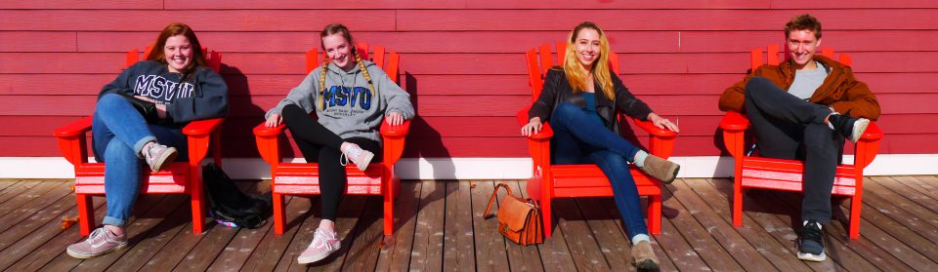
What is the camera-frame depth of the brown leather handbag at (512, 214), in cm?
288.9
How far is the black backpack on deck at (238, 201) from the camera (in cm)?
320.3
